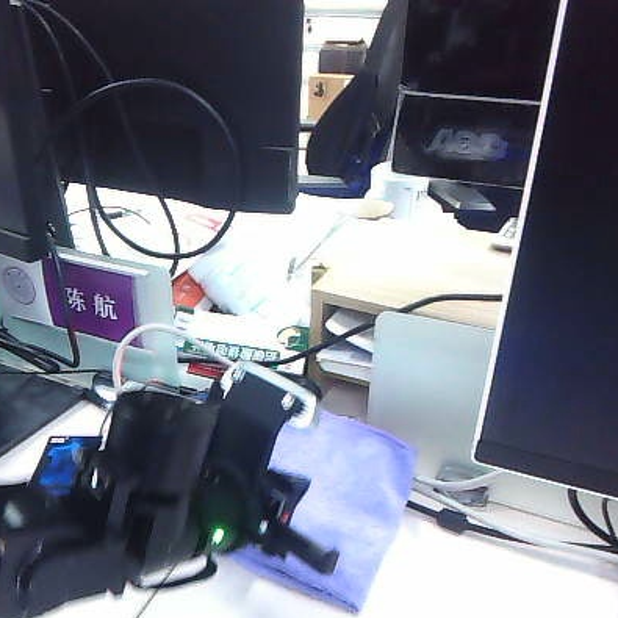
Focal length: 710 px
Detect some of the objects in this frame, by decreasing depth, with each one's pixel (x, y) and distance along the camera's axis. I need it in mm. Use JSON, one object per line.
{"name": "cardboard box", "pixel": [335, 57], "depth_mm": 3654}
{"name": "purple name plate", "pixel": [100, 302], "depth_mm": 696}
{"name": "black computer monitor", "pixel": [244, 57], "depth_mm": 638}
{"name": "black computer monitor", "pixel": [473, 71], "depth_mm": 614}

